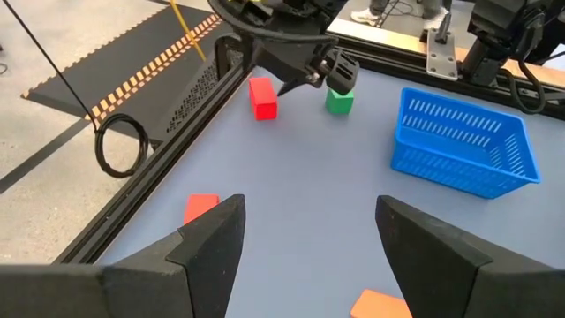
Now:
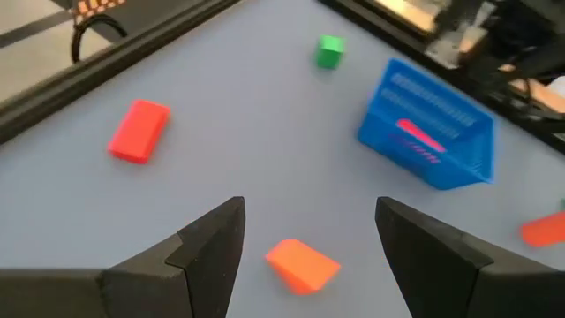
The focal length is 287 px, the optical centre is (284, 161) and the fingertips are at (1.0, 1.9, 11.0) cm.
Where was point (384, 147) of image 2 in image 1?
[418, 171]
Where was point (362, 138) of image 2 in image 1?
[396, 166]
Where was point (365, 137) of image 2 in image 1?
[398, 165]
